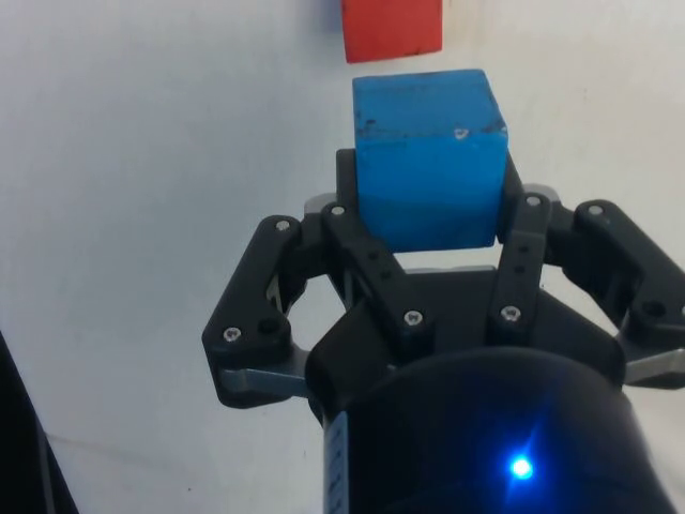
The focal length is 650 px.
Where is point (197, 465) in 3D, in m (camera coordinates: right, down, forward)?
(-0.144, 0.193, 0.642)

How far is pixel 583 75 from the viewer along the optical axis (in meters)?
0.40

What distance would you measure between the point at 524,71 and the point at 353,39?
4.93 inches

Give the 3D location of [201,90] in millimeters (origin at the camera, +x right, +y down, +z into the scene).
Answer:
(-88, -109, 401)

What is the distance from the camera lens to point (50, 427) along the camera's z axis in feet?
1.97

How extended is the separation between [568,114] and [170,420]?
42.5cm

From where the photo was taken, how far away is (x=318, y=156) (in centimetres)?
43.1

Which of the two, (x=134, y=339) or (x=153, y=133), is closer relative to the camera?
(x=153, y=133)

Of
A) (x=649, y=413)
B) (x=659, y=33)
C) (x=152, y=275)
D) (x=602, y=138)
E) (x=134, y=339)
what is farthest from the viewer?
(x=649, y=413)

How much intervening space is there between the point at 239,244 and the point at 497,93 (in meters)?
0.21

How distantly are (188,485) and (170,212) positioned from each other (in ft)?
1.09

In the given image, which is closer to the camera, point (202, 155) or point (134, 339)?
point (202, 155)

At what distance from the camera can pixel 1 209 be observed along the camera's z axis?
1.483 feet

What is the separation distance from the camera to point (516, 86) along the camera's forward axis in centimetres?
40.4

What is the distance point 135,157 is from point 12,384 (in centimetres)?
26.0

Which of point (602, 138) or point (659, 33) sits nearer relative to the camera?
point (659, 33)

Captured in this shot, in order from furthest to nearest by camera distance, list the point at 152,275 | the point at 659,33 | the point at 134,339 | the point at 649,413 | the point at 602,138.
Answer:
the point at 649,413, the point at 134,339, the point at 152,275, the point at 602,138, the point at 659,33

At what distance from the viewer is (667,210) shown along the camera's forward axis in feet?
1.52

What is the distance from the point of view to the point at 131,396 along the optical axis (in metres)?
0.58

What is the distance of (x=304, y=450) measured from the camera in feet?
2.07

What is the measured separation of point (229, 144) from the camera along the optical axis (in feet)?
1.39

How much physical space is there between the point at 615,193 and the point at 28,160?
1.297 feet

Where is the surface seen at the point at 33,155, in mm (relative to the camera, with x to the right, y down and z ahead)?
(-202, -73, 427)
